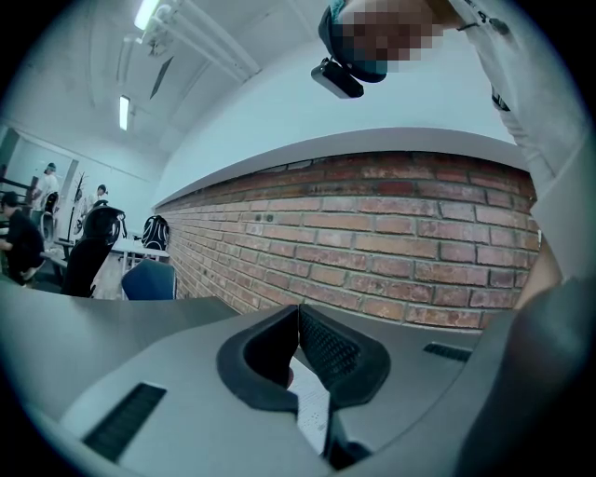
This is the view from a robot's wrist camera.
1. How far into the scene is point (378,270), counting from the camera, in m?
0.357 metres
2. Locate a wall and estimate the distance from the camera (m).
(372,251), 0.376 metres
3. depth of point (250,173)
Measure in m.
0.746 metres
